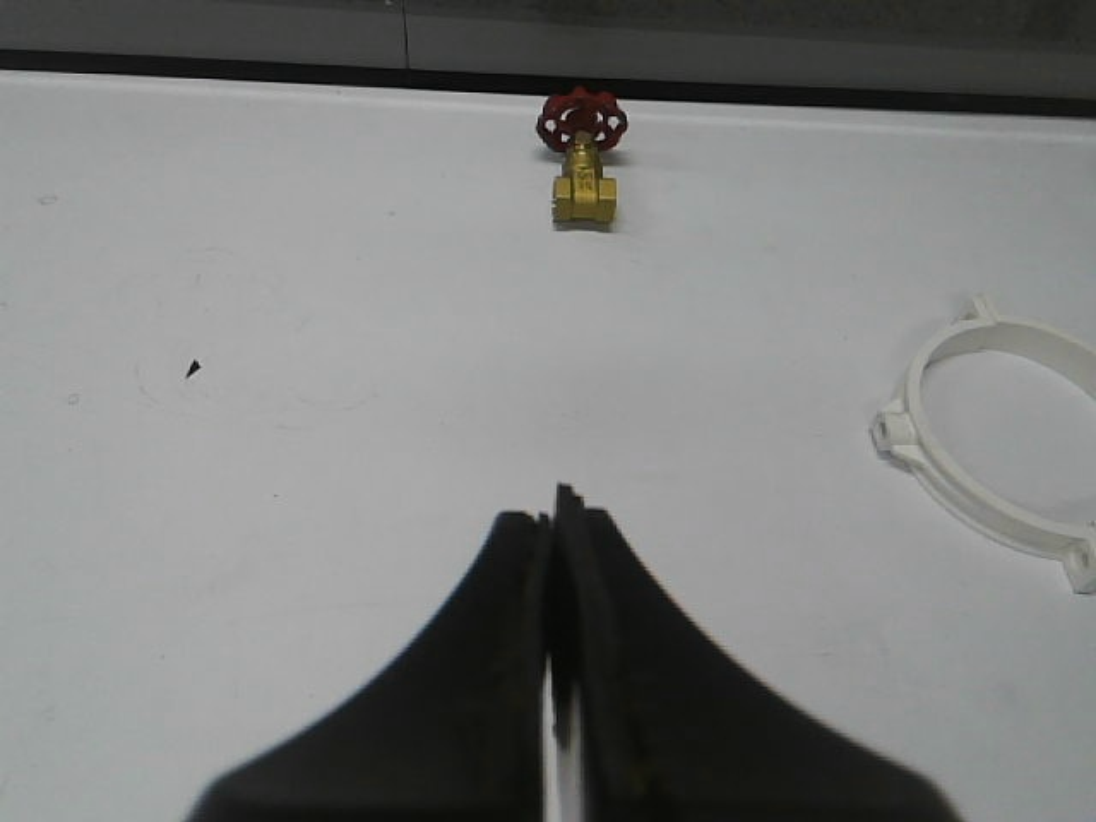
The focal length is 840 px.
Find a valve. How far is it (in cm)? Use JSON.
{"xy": [579, 124], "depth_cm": 48.6}
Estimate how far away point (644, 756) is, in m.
0.062
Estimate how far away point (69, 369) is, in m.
0.392
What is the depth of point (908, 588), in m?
0.353
